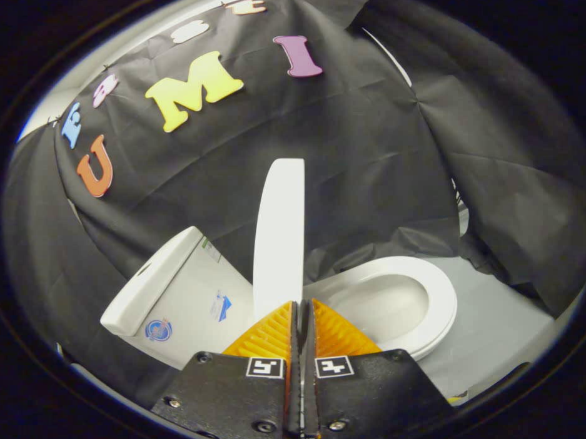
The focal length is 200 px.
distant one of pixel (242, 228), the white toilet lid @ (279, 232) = Pixel (242, 228).
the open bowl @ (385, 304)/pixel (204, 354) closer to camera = Pixel (204, 354).
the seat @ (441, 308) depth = 265 mm.
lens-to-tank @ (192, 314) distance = 291 mm.
